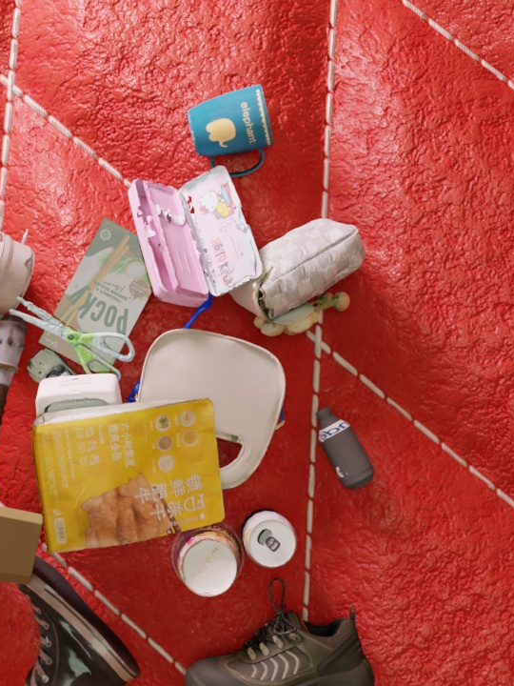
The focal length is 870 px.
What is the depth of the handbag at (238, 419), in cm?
113.0
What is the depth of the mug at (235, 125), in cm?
117.8
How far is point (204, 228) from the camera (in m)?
1.097
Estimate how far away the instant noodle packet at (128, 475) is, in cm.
107.6
